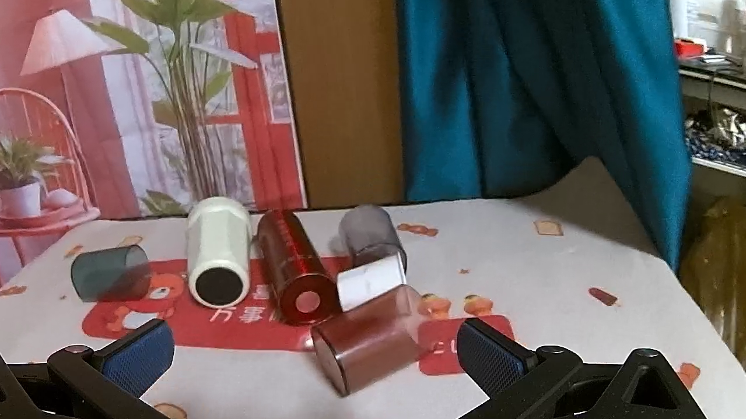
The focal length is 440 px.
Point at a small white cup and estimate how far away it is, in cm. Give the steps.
Position in the image: (371, 281)
Edges: (338, 294), (405, 270)
Span in pixels = √((405 − 338)² + (294 − 270)²) = 71 px
Physical span ≈ 7.0 cm
Distance from the camera = focal length × physical span / span in pixels = 440 × 7.0 / 71 = 43.4 cm
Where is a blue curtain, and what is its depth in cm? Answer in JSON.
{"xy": [511, 16], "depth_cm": 46.8}
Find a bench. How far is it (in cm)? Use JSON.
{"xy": [599, 337], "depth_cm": 35.2}
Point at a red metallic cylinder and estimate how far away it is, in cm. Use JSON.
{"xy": [293, 273], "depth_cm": 44.0}
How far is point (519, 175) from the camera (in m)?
0.632
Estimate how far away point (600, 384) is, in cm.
7.3
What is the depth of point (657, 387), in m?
0.064
